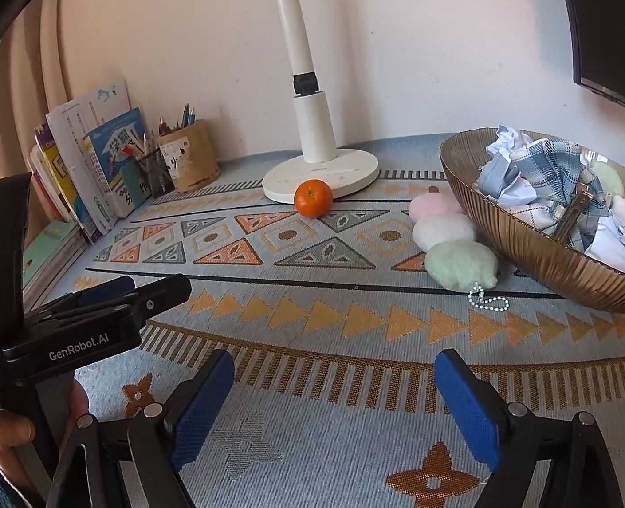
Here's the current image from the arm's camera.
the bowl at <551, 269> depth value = 0.104 m
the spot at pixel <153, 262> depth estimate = 0.298 m
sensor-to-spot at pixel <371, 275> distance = 0.203 m
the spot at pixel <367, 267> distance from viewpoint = 0.211 m
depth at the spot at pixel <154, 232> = 0.372 m
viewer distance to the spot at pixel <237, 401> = 0.143 m
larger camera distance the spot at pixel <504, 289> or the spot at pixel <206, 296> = the spot at pixel <206, 296>
